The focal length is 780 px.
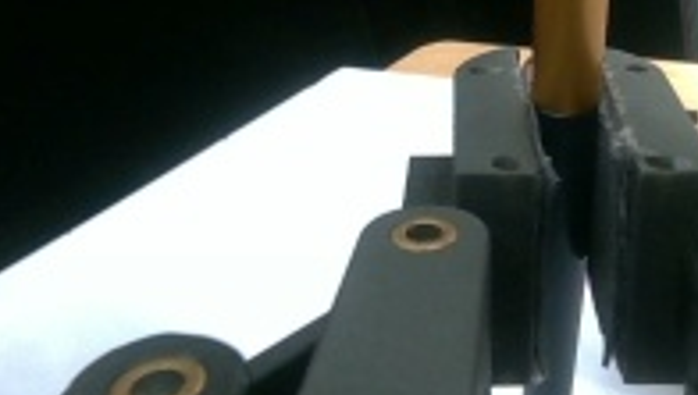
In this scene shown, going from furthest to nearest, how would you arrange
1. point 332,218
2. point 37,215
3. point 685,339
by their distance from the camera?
point 37,215 > point 332,218 > point 685,339

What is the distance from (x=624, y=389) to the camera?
283 millimetres

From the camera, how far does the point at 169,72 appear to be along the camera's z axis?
1.30 metres

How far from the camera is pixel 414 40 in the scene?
1615mm

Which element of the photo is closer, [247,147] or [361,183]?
[361,183]

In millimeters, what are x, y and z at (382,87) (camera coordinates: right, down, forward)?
(27, -84, 588)

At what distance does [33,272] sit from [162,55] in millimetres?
831

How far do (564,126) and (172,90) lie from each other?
1.26 m

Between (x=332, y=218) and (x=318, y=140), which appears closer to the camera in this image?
(x=332, y=218)

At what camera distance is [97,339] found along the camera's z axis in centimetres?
42.7

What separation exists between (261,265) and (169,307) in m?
0.05

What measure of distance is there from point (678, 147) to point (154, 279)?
1.328 feet

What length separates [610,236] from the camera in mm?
85

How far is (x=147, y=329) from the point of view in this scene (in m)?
0.42

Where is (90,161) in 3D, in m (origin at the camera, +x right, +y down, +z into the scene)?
(-0.376, -0.057, 1.249)

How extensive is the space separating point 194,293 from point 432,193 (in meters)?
0.36

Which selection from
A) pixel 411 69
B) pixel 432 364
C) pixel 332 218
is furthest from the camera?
pixel 411 69

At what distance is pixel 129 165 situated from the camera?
128.8 centimetres

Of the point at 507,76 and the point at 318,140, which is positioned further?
the point at 318,140

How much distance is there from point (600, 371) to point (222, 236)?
249 mm

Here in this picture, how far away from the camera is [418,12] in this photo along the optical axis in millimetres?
1598

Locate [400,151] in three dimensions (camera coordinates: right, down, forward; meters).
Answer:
(0.034, -0.030, 0.497)

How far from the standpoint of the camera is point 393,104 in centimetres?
55.9
